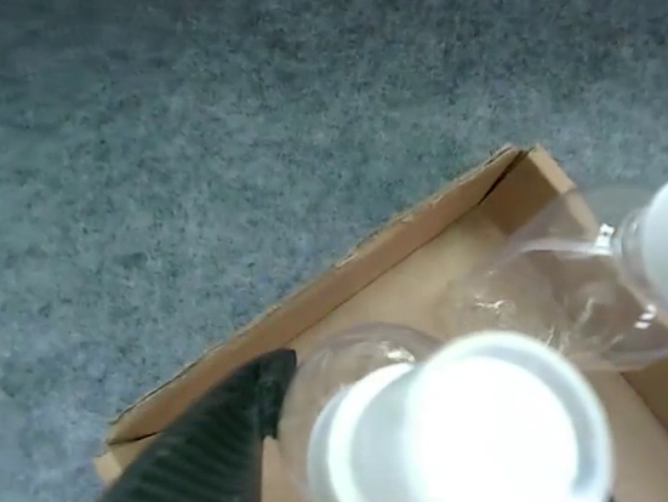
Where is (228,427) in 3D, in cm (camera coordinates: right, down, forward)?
(-1.8, 3.1, 9.5)

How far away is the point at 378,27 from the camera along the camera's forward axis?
218 millimetres

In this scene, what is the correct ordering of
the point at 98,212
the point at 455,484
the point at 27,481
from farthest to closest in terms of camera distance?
1. the point at 98,212
2. the point at 27,481
3. the point at 455,484

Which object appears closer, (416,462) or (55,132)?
(416,462)

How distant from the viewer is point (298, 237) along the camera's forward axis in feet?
0.651

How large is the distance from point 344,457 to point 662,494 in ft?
0.536

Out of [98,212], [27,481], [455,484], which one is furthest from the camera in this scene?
[98,212]

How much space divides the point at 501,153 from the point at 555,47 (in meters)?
0.084

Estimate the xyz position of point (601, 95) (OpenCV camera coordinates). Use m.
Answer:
(0.107, -0.062, 0.216)

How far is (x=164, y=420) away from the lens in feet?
0.510

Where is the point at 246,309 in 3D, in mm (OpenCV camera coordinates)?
(-30, 21, 192)

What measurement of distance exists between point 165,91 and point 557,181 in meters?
0.143

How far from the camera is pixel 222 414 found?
0.097 meters

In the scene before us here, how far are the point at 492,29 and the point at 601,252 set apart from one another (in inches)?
5.83

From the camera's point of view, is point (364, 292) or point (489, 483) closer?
point (489, 483)

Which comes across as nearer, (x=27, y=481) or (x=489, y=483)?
(x=489, y=483)

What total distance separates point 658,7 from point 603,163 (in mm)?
77

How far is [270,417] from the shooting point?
4.05 inches

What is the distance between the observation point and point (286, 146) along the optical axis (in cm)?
20.6

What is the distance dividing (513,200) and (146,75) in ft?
0.467

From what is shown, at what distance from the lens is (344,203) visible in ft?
0.663

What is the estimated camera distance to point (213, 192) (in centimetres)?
20.1

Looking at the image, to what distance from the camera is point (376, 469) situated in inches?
2.61
